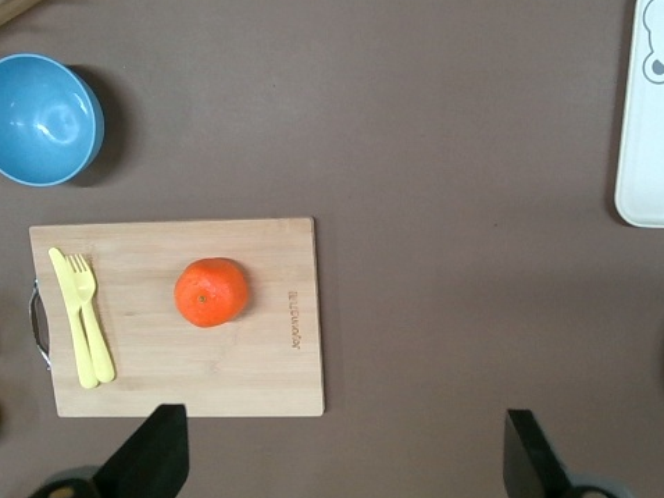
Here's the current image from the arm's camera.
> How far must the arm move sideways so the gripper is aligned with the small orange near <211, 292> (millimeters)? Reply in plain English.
The lateral move that lines the hand up with the small orange near <211, 292> is 166 millimeters left.
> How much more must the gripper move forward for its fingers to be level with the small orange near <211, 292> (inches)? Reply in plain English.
Depth-wise, along the approach, the small orange near <211, 292> lies in front of the fingers by 15.4 inches.
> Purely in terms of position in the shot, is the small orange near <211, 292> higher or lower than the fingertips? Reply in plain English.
In the shot, the small orange near <211, 292> appears higher than the fingertips.
